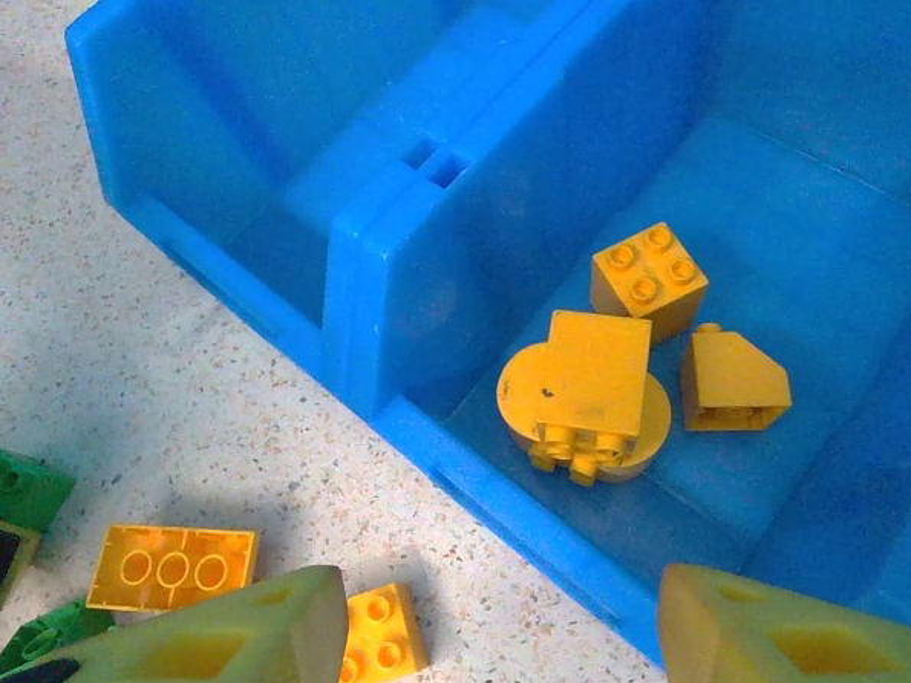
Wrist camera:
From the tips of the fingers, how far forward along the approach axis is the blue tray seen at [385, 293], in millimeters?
90 millimeters.
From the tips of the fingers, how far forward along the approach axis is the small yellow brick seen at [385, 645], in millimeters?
77 millimeters.
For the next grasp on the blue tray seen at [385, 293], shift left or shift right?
Left.
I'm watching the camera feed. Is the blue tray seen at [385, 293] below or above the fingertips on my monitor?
Above.
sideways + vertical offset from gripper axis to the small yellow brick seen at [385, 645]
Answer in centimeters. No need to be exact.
4 centimeters to the left / 11 centimeters down.
